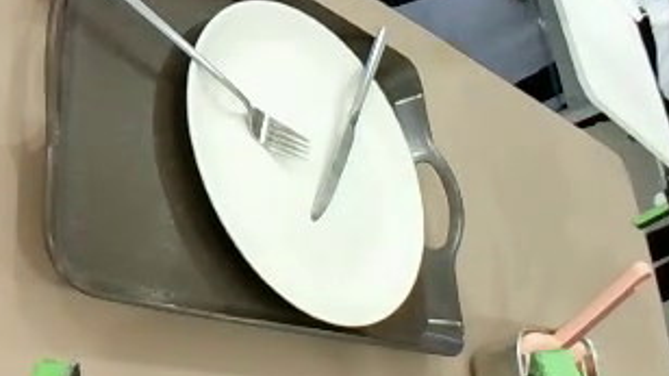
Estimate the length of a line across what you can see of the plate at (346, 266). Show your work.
Physical span: about 25.2 cm
Opposite edges: (232, 5), (378, 321)
Span in pixels = sqrt((378 - 232)^2 + (321 - 5)^2) = 348 px
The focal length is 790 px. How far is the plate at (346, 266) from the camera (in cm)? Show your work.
Distance = focal length * physical span / span in pixels = 790 * 25.2 / 348 = 57.2 cm
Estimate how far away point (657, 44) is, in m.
2.15
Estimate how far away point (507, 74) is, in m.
3.46
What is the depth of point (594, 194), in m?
1.09
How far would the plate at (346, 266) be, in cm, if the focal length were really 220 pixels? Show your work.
Distance = focal length * physical span / span in pixels = 220 * 25.2 / 348 = 15.9 cm
